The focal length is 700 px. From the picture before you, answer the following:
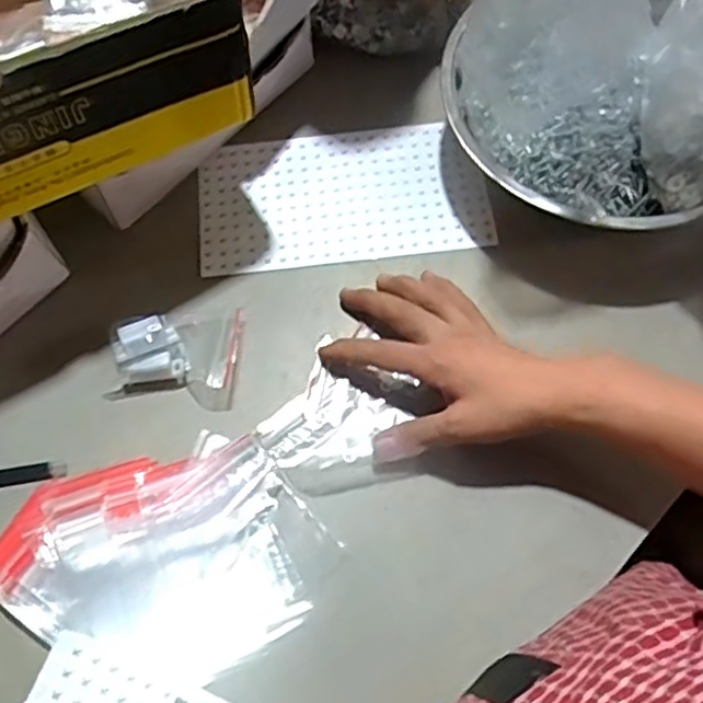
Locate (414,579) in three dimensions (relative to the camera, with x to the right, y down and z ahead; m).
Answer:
(0.041, 0.149, 0.457)

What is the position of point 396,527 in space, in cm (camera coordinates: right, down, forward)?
(3.0, 11.7, 46.7)

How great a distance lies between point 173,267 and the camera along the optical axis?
545 millimetres

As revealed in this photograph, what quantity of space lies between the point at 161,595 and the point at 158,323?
7.18 inches

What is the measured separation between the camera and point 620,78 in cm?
49.2

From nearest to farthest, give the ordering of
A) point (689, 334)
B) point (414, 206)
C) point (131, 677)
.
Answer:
point (131, 677)
point (689, 334)
point (414, 206)

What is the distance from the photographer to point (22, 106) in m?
0.38

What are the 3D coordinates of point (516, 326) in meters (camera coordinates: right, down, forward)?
(0.121, -0.018, 0.515)

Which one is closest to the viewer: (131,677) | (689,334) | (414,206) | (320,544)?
(131,677)

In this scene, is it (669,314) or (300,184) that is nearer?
(669,314)

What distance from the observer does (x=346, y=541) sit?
46.4 cm

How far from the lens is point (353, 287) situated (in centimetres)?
53.4

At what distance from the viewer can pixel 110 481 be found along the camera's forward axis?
0.45 meters

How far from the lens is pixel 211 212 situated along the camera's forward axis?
56.5 cm

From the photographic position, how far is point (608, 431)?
40.8 centimetres

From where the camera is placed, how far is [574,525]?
18.20 inches

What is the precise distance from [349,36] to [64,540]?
1.510 feet

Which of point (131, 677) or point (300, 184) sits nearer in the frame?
point (131, 677)

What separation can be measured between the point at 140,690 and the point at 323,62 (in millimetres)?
516

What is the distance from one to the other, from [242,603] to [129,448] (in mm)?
133

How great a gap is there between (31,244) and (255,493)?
9.25 inches

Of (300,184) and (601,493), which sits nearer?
(601,493)

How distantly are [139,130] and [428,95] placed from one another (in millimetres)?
265
